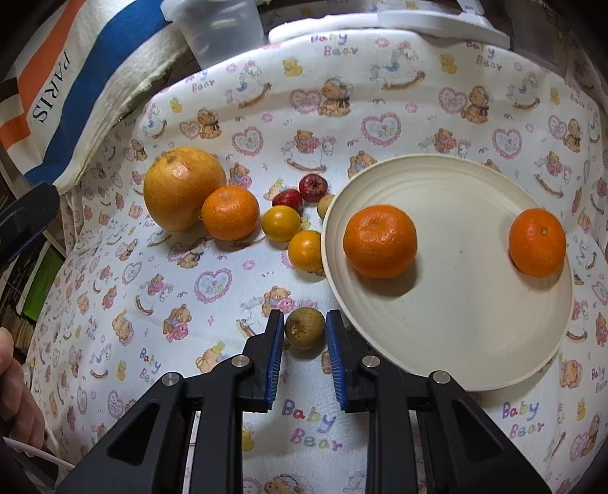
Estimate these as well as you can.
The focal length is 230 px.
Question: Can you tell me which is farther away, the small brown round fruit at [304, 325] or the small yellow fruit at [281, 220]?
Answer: The small yellow fruit

